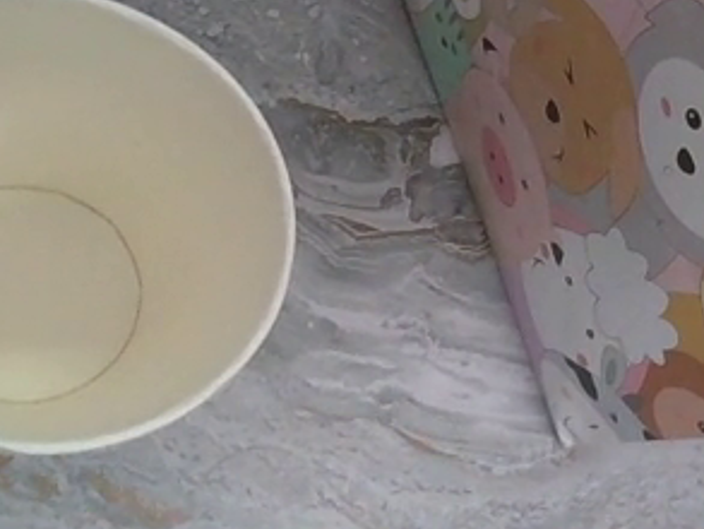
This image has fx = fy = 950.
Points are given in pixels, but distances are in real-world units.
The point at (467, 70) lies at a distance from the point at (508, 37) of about 37 millimeters.
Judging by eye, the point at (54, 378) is 283 millimeters from the camera.
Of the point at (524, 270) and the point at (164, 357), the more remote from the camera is the point at (524, 270).
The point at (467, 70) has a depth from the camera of 332 millimeters.
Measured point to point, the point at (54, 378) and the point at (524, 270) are 158 millimeters apart.
